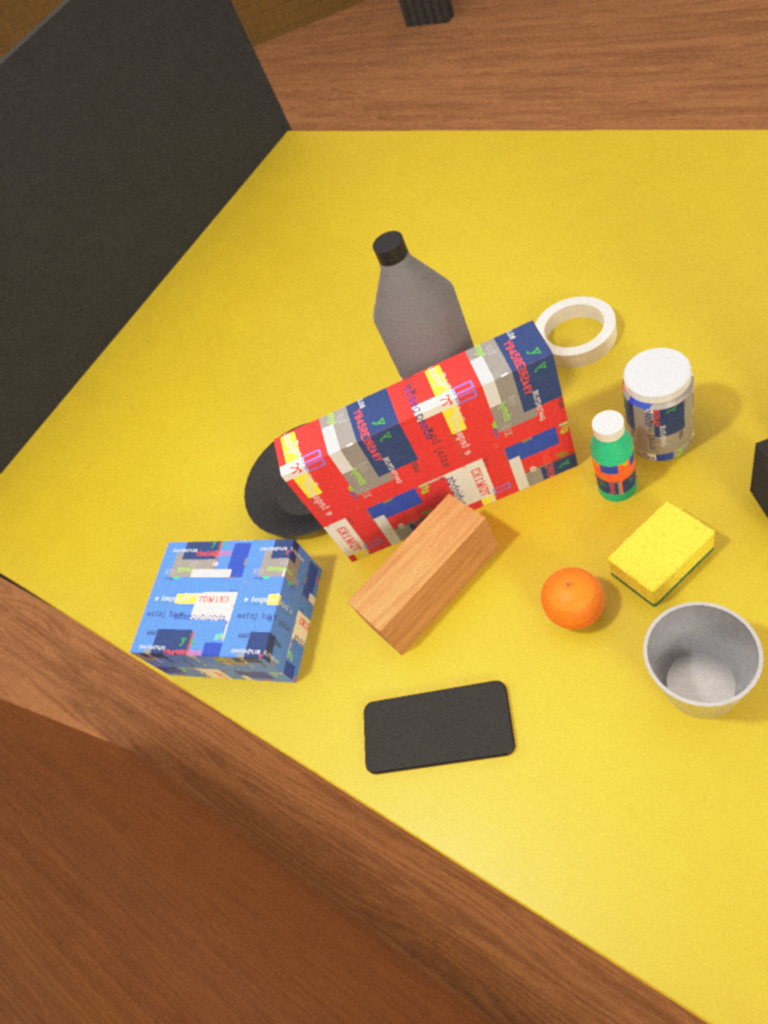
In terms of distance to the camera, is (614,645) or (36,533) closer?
(614,645)

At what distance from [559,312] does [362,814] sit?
40.52 inches

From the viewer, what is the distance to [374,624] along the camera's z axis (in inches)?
28.92

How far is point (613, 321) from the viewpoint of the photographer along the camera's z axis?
0.90 metres

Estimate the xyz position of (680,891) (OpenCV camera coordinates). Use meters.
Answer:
(0.244, 0.312, 0.585)

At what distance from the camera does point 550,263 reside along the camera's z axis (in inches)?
40.31

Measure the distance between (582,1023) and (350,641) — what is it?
2.677ft

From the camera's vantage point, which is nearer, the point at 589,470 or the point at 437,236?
the point at 589,470

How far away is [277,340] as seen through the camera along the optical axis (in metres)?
1.15

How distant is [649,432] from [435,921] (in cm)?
99.0

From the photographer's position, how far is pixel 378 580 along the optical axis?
0.76m

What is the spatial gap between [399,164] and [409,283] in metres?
0.74

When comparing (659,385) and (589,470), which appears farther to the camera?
(589,470)

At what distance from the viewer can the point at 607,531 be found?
77.5 cm

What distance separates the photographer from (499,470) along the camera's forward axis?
0.80 meters

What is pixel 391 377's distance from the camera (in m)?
1.01

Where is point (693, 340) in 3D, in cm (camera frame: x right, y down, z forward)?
(37.8, -20.9, 86.7)
